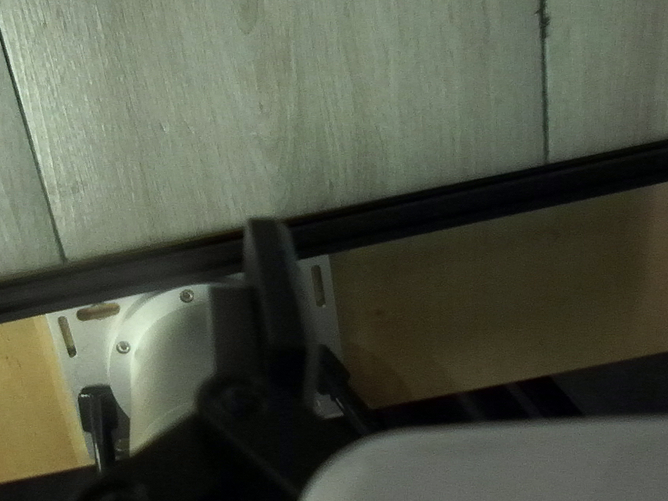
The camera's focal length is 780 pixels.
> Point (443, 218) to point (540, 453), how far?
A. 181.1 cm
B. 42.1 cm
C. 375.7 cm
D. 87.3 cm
B.
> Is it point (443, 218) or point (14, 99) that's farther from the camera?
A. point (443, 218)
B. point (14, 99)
A.
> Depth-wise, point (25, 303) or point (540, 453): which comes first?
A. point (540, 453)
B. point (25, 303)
A.
